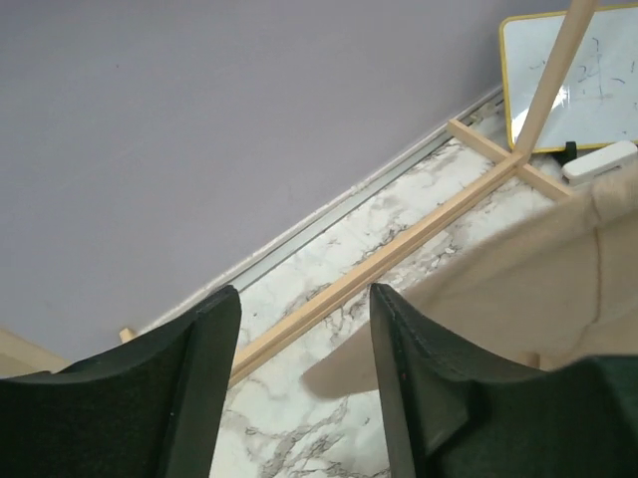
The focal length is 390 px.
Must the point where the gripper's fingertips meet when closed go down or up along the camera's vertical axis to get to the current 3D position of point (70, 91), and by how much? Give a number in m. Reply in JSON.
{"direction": "up", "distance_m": 0.137}

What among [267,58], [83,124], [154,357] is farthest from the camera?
[267,58]

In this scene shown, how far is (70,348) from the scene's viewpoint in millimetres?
459

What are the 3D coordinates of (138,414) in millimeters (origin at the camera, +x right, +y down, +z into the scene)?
(-32, 29, 66)

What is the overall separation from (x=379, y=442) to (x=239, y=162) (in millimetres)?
346

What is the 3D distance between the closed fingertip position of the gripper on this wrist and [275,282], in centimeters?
39.5

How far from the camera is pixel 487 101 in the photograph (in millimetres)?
706

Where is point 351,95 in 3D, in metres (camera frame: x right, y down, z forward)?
(0.037, -0.192, 0.503)

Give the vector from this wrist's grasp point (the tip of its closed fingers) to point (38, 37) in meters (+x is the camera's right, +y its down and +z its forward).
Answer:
(-0.189, -0.161, 0.117)

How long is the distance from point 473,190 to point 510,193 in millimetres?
85

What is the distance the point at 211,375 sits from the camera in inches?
4.31

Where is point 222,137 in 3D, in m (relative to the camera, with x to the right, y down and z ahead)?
(-0.107, -0.114, 0.419)

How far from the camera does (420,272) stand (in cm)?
52.3

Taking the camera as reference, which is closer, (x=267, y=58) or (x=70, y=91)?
(x=70, y=91)

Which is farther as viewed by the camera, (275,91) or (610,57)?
(610,57)

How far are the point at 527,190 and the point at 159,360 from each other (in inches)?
24.22

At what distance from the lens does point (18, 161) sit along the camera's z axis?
30.5cm

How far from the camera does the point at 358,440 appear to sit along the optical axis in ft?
1.367

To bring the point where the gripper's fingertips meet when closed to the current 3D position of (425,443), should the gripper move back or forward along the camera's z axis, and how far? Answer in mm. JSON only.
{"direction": "back", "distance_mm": 74}

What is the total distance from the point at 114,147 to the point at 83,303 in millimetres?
192

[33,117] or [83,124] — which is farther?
[83,124]

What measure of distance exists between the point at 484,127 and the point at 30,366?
68.5 cm

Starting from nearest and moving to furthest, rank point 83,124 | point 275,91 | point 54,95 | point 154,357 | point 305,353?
point 154,357 → point 54,95 → point 83,124 → point 275,91 → point 305,353

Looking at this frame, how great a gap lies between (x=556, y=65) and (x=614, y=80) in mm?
208

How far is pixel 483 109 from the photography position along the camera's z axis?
69.4 cm

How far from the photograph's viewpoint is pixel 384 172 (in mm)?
638

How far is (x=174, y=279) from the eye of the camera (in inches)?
19.81
